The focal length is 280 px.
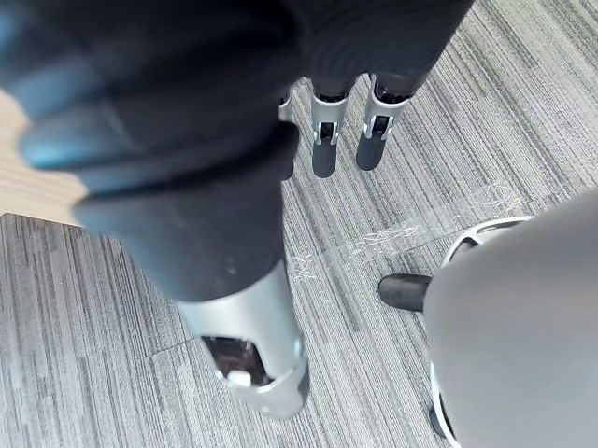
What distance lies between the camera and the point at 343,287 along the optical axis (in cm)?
58.8

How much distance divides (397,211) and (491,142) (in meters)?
0.22

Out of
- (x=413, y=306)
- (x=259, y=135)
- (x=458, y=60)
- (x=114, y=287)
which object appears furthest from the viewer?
(x=114, y=287)

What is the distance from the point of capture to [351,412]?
548 millimetres

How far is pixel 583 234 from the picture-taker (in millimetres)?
115

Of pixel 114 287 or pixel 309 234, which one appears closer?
pixel 309 234

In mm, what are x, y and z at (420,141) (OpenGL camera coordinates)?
(271, 193, -589)

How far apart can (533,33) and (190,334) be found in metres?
0.98

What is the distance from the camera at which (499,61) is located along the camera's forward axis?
572 millimetres

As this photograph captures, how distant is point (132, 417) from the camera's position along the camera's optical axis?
26.79 inches

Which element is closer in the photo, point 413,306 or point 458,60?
point 413,306

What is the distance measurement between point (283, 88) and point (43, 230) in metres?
1.14

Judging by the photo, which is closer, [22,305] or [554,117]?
[554,117]

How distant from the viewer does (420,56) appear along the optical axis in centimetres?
6.9

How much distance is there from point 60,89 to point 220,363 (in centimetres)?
6.0

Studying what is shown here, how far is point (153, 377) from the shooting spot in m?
0.68

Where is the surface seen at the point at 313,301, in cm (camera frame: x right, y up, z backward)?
(4.9, -14.1, -60.2)

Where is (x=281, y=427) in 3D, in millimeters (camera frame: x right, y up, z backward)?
(-17, -394, -580)

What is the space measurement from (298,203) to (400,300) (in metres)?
0.29

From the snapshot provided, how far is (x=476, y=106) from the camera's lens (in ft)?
1.86

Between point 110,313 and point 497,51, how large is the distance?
108.8 centimetres

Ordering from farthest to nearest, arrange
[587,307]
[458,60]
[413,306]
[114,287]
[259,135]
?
[114,287] > [458,60] > [413,306] > [587,307] > [259,135]

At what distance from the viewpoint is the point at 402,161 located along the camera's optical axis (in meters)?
0.59
